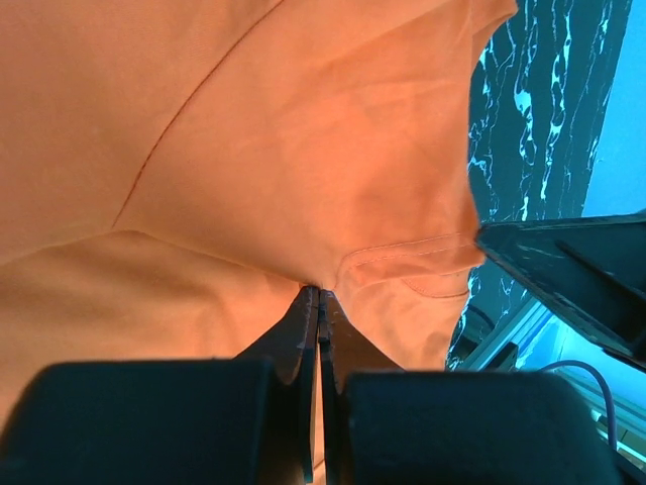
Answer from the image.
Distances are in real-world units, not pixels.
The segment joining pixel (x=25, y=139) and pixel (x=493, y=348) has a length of 431 mm.
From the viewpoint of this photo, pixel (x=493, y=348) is 419 mm away.
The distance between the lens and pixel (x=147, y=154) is 122 mm.
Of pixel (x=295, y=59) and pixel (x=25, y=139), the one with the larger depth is pixel (x=295, y=59).
